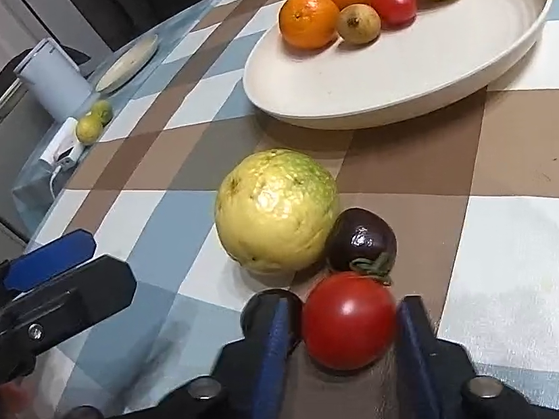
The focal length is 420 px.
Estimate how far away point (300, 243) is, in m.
0.144
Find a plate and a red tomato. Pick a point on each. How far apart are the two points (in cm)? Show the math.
Plate: pixel (142, 51), depth: about 86.2 cm
Red tomato: pixel (348, 315), depth: about 12.0 cm
Gap across the image: about 62.7 cm
Depth gap = 86.2 - 12.0 = 74.2 cm
Total distance = sqrt(gap across the image^2 + depth gap^2) = sqrt(62.7^2 + 74.2^2) = 97.1 cm
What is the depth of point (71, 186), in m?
0.367
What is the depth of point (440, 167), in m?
0.175
